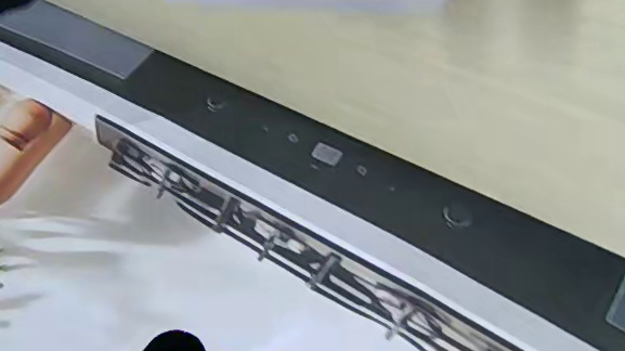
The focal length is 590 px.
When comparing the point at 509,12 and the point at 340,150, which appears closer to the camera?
the point at 509,12

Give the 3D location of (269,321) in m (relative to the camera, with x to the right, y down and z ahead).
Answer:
(-0.037, 0.122, 0.492)

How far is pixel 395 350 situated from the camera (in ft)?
1.52

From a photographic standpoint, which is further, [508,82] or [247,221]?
[247,221]

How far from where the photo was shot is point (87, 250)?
55.0 centimetres

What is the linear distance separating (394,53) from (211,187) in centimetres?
25.2

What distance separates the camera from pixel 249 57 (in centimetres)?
45.2

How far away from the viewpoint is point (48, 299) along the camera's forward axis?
527 mm

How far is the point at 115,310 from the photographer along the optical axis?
516 millimetres

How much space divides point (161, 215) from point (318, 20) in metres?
0.28

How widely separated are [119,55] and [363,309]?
0.38m

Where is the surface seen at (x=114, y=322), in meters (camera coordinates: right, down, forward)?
(-0.179, 0.133, 0.511)

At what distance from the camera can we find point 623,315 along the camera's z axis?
1.591 ft

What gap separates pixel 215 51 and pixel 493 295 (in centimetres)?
28.2

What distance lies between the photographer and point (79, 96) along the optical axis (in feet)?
1.96

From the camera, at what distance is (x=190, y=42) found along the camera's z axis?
0.49 meters

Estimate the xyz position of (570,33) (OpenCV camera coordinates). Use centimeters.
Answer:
(10.2, -5.7, 26.4)

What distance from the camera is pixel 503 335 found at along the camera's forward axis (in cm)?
45.1

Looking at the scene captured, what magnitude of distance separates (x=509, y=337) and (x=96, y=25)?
482 mm

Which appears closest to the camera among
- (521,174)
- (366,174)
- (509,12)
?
(509,12)

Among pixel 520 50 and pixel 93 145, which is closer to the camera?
pixel 520 50

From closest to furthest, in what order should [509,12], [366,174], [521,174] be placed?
[509,12], [521,174], [366,174]

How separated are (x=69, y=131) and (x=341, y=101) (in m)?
0.33
